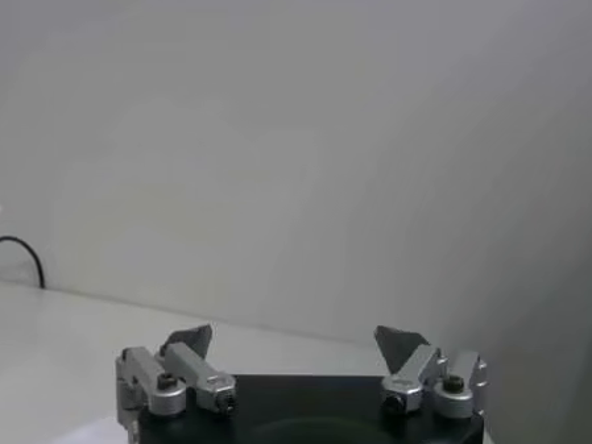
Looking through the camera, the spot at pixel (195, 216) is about 63.8 centimeters away.
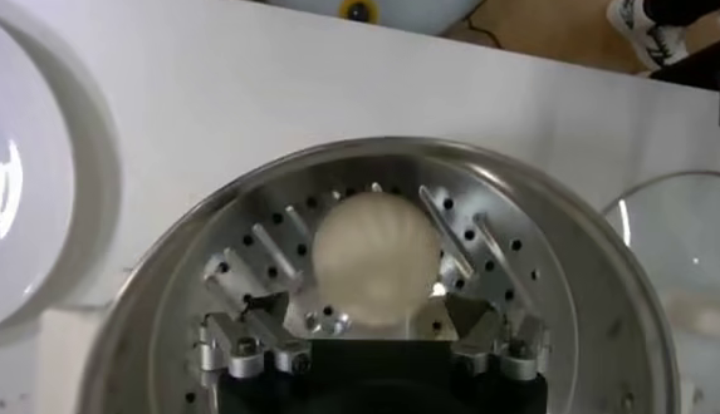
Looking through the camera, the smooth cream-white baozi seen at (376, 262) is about 22.0 centimeters away.
